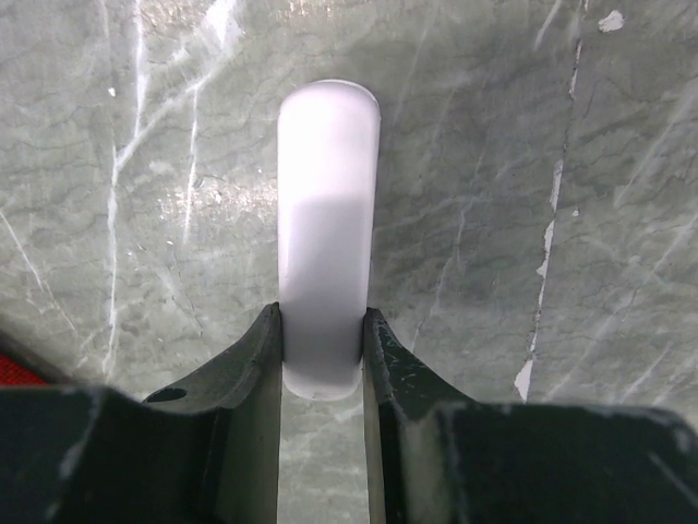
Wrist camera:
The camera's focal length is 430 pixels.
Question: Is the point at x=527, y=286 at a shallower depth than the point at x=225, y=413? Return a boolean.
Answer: false

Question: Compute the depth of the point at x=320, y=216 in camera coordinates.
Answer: About 5 in from the camera.

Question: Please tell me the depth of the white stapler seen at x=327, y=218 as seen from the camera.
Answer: About 5 in.

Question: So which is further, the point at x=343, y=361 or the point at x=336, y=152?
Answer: The point at x=343, y=361, it's more distant.

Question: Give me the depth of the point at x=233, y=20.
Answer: 5 in.

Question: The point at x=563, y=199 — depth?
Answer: That's 6 in.

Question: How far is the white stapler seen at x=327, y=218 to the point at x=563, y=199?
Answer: Somewhere around 4 in.

